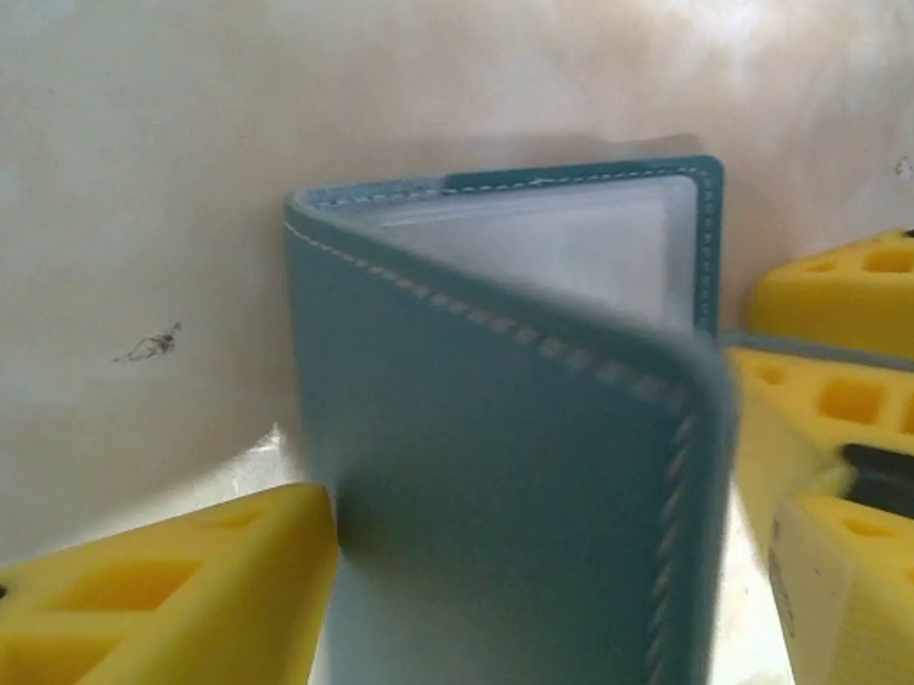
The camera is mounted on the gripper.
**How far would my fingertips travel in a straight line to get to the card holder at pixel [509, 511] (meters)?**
approx 0.028 m

